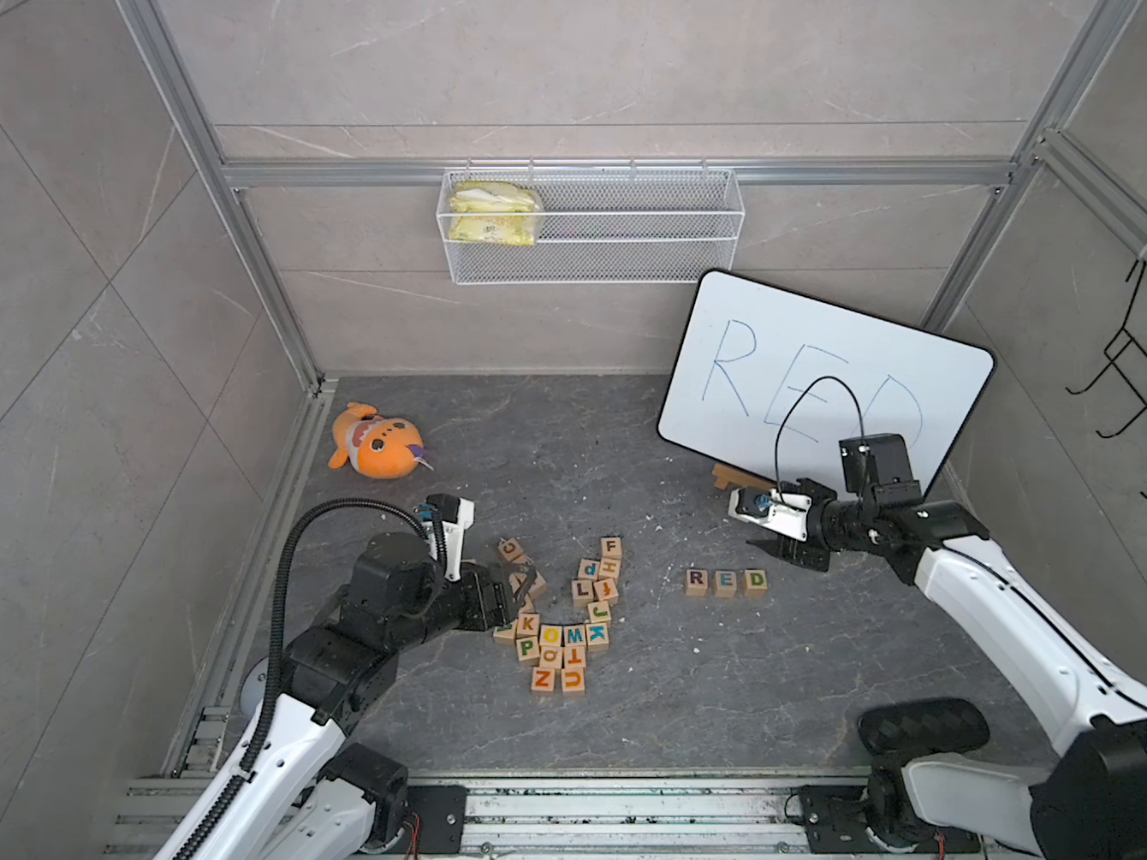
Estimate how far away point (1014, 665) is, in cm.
48.4
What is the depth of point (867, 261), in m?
1.078
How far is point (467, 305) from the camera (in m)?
1.151
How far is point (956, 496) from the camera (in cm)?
111.2
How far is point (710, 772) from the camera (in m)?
0.803
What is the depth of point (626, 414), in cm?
117.2
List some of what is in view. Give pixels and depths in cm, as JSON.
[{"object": "orange plush toy", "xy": [373, 444], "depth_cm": 101.4}, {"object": "white wire mesh basket", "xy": [489, 239], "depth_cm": 88.1}, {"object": "wooden block green P", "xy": [528, 649], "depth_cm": 86.2}]
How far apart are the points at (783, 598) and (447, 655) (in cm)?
50.3
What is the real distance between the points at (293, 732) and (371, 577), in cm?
13.0
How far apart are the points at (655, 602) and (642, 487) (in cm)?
20.7
